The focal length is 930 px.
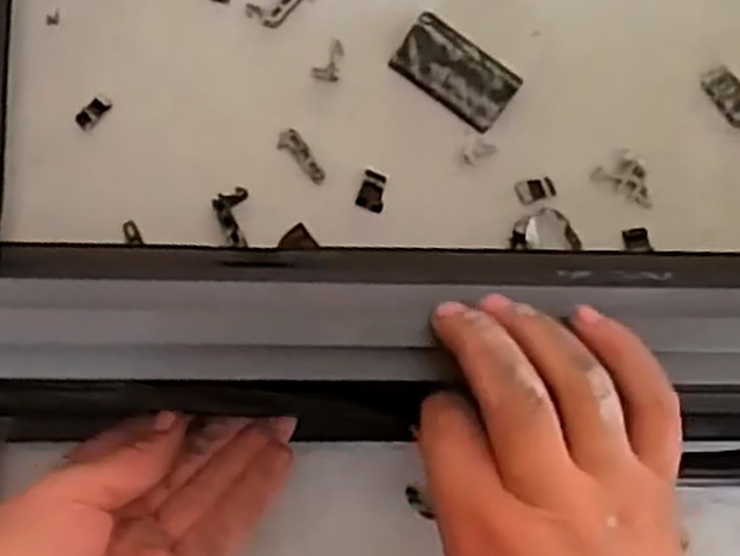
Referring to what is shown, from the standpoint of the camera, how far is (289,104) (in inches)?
16.98

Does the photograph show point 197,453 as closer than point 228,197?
Yes

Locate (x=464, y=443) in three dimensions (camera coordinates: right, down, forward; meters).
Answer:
(0.031, 0.055, 0.311)

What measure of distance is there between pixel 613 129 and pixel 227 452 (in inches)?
9.17

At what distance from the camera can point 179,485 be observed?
1.209ft

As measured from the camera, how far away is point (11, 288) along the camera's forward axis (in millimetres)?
343

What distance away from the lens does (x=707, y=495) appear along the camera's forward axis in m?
0.425

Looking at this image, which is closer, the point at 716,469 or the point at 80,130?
the point at 716,469

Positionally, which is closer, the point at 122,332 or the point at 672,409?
the point at 672,409

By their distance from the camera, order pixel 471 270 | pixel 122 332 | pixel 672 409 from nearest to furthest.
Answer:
pixel 672 409
pixel 122 332
pixel 471 270

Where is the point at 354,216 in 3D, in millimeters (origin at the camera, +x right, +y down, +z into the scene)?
(-7, -28, 424)

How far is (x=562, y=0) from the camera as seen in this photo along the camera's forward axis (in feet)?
1.488

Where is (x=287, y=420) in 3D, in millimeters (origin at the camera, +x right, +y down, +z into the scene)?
(-34, 59, 385)

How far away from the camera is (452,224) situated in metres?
0.428

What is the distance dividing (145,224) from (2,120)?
0.252 feet

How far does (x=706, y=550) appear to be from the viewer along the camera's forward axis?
0.423 meters

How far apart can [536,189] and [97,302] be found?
0.669 ft

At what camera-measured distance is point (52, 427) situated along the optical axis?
1.260 ft

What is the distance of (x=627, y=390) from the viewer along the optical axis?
1.039 feet

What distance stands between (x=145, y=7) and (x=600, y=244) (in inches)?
9.31

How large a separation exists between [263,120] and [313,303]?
118 mm

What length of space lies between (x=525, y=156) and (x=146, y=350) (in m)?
0.198

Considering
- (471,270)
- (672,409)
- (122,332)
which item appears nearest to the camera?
(672,409)
